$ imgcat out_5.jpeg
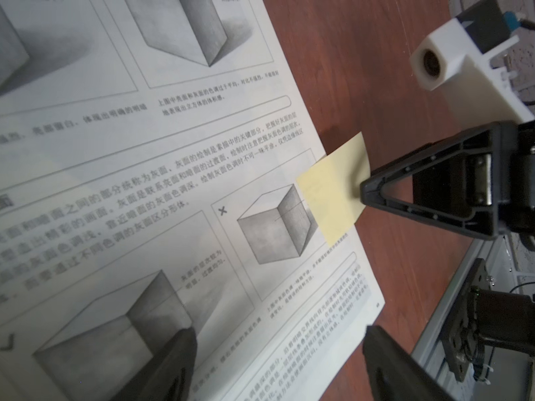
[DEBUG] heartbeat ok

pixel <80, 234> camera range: 9 centimeters
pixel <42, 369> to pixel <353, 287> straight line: 17 centimeters
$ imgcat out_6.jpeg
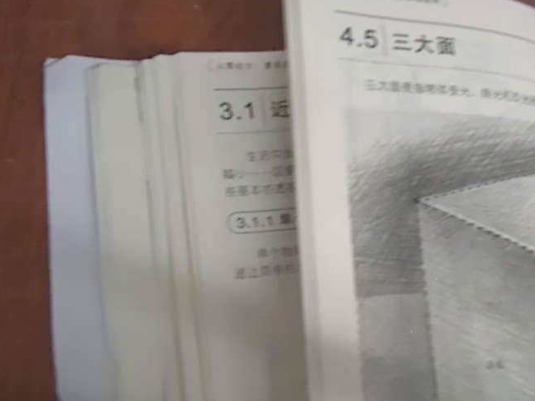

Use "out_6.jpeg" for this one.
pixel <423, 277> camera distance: 14 centimeters
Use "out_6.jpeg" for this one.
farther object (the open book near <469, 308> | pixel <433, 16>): pixel <433, 16>
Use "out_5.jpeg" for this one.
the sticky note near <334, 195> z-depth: 17 centimeters
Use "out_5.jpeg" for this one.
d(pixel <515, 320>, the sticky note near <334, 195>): 32 centimeters
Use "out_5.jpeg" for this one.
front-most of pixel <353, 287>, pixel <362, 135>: pixel <353, 287>
